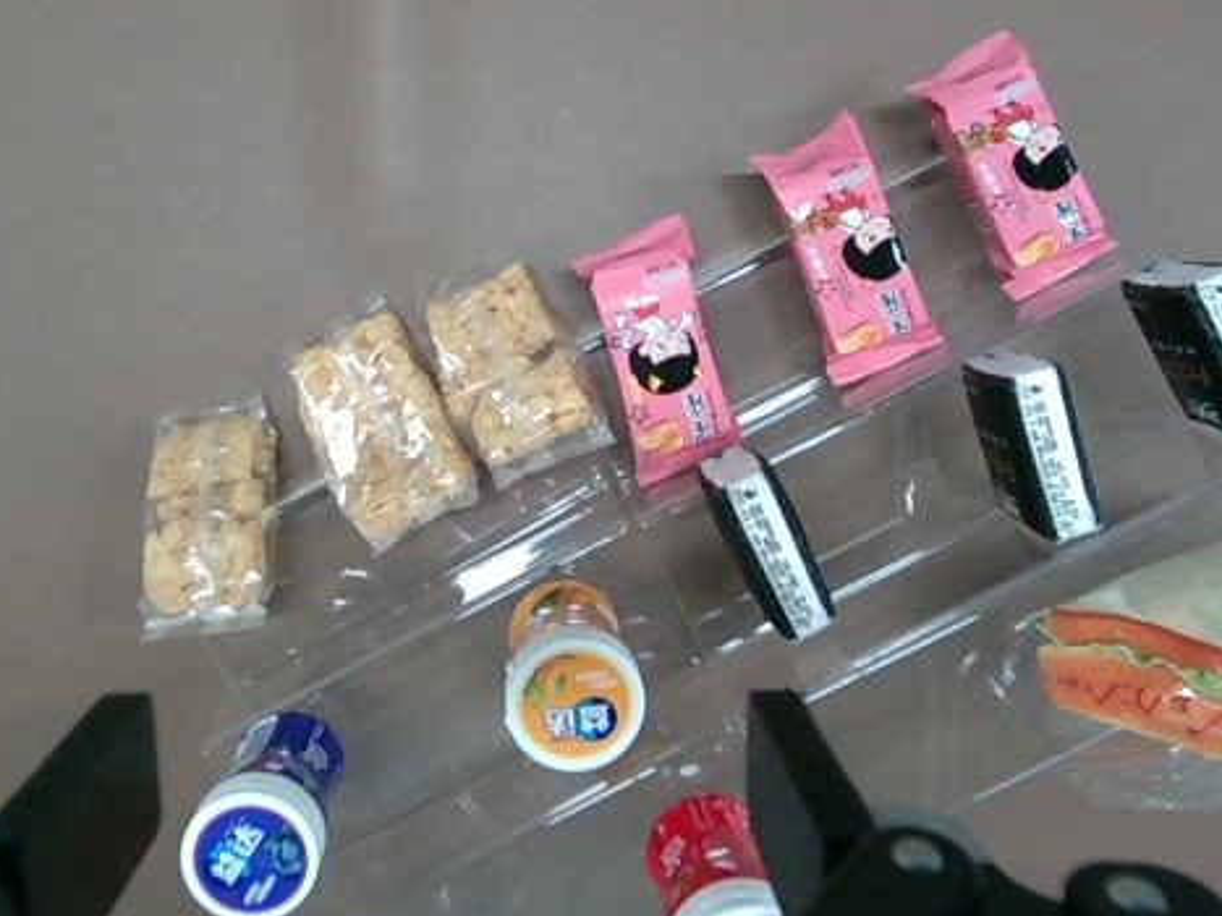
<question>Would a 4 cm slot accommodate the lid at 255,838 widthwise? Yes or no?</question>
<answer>No.</answer>
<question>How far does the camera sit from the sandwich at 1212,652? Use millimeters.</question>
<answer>~345 mm.</answer>
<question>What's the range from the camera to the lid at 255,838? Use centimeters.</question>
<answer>~39.6 cm.</answer>
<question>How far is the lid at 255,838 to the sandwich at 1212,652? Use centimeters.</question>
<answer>~35.9 cm.</answer>
